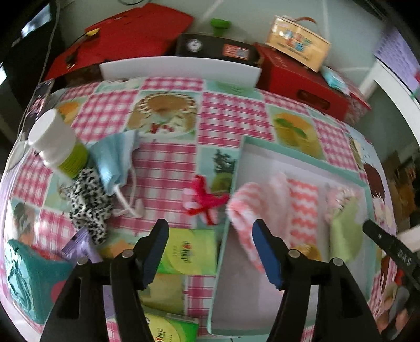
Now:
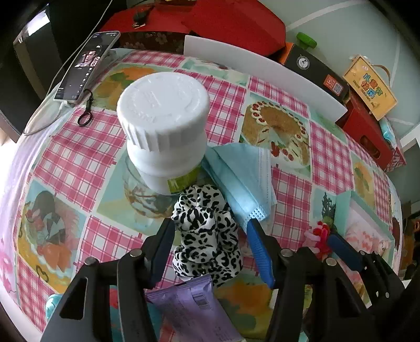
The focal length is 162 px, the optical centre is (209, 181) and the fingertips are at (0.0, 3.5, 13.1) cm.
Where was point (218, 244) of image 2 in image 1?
[88, 203]
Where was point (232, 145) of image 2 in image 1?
[108, 137]
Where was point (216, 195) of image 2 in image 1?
[91, 172]
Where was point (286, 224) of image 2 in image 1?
[163, 186]
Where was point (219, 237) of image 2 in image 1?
[91, 200]
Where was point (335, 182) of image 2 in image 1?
[238, 138]
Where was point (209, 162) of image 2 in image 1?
[93, 153]
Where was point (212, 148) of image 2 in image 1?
[96, 143]
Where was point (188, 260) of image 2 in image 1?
[72, 217]
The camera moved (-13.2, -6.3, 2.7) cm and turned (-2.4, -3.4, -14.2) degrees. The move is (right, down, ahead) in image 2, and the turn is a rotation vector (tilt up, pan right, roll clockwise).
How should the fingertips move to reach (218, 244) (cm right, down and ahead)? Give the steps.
Same point in image 1: (88, 203)
Lens distortion: too large to triangulate
Estimated depth ≈ 12.1 cm
Right of the camera ≈ 0.7 cm
Down from the camera ≈ 5.0 cm
From the fingertips = (right, down, depth) - fingertips = (0.7, 5.0, 12.1) - (0.0, 3.5, 13.1) = (0.7, 1.5, -1.0) cm
Would the fingertips close on that exact spot? maybe
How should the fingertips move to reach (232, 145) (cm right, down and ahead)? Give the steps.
Same point in image 1: (108, 137)
Lens distortion: too large to triangulate
Estimated depth ≈ 16.3 cm
Right of the camera = (x - centre x) × depth / focal length = (232 - 209) × 16.3 / 162 = 2.3 cm
Down from the camera = (y - centre y) × depth / focal length = (145 - 181) × 16.3 / 162 = -3.6 cm
From the fingertips = (right, down, depth) - fingertips = (2.3, -3.6, 16.3) - (0.0, 3.5, 13.1) = (2.3, -7.1, 3.2) cm
Would the fingertips close on that exact spot? no
